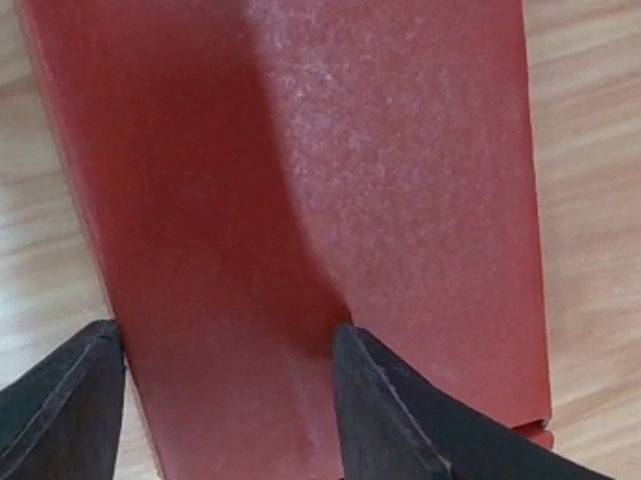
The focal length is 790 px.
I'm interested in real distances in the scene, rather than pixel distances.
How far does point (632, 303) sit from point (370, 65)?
0.104 meters

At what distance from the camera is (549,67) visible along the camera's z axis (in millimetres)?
171

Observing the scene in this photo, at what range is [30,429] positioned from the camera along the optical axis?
0.090 meters

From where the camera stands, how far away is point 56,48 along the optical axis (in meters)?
0.114

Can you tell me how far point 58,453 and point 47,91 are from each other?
0.055 m

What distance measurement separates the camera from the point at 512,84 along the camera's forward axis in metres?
0.141

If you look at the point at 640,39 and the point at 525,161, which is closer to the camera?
the point at 525,161

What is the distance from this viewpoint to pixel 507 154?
146 millimetres

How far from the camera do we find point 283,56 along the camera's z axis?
126 mm

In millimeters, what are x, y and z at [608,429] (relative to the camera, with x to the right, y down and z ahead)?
(72, 48, 209)

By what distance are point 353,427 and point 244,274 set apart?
32 mm

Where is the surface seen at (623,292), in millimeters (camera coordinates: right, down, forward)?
(71, 13, 196)

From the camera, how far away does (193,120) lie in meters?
0.125

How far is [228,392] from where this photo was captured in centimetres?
14.5

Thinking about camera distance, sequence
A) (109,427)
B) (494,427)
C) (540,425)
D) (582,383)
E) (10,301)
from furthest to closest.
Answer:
(582,383) → (540,425) → (10,301) → (109,427) → (494,427)

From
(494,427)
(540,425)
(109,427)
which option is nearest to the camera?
(494,427)

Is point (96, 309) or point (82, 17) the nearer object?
point (82, 17)

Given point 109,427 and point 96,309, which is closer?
point 109,427

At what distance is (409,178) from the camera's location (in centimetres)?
14.1

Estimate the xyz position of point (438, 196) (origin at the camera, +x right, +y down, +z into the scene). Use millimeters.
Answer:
(20, -8, 144)

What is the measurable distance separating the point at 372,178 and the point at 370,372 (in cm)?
3.5

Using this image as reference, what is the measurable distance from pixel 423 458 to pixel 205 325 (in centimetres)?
5.9

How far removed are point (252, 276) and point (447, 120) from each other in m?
0.043
